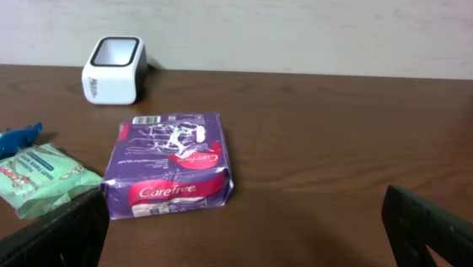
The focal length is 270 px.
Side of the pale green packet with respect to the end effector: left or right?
Left.
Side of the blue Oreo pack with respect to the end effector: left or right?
Left.
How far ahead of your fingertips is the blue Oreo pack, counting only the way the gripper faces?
Approx. 21.4 centimetres.
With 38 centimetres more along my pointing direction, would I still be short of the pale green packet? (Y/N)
N.
